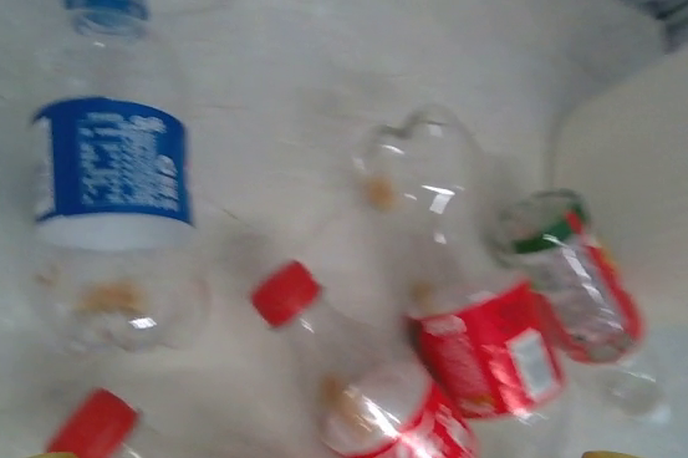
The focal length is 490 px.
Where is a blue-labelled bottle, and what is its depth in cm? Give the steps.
Pixel: (108, 182)
Endpoints: (37, 173), (187, 172)
Size in the image = sqrt((187 - 37)**2 + (173 - 172)**2) = 150 px
Real size ~ 5.1 cm
Distance from the camera = focal length * real size / size in the image = 490 * 5.1 / 150 = 16.7 cm
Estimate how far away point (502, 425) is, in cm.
33.8
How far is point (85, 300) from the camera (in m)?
0.209
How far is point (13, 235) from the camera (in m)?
0.198
